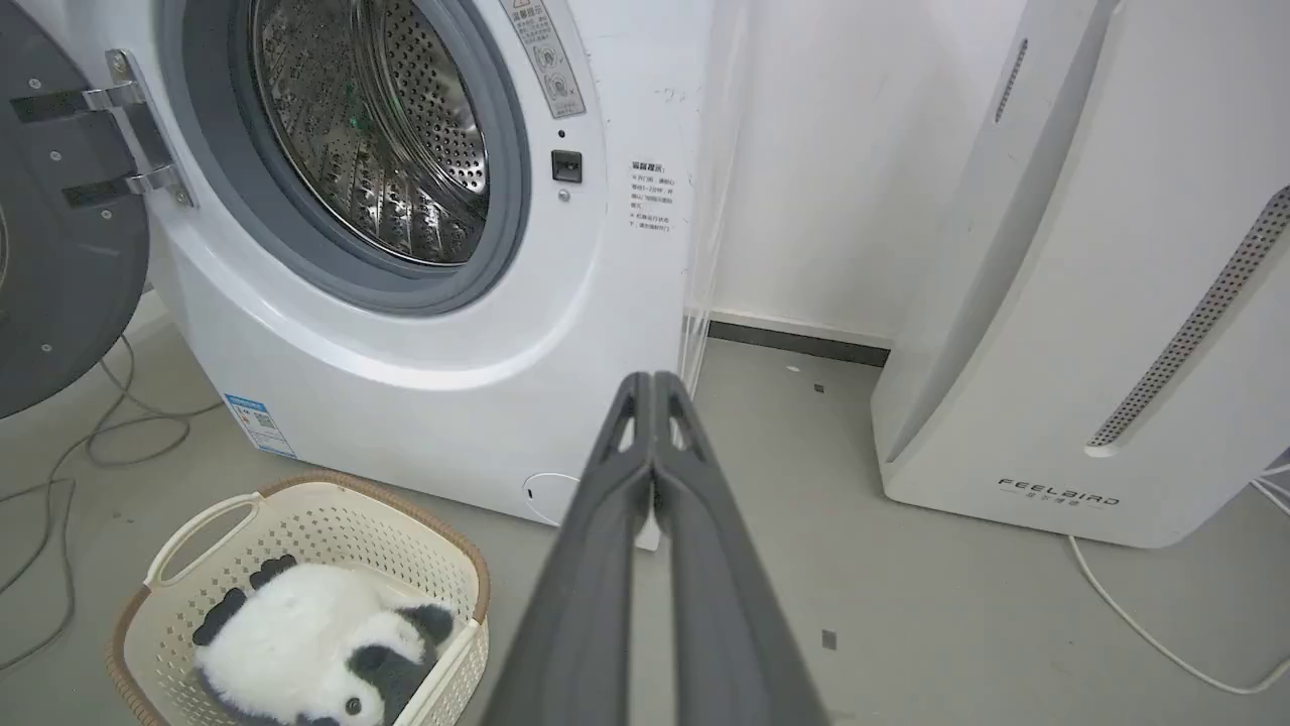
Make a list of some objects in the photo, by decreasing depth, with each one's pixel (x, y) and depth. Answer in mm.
white washing machine: [422, 245], 613 mm
beige plastic basket: [319, 516], 562 mm
white air purifier: [1094, 344], 480 mm
panda plush toy: [311, 644], 435 mm

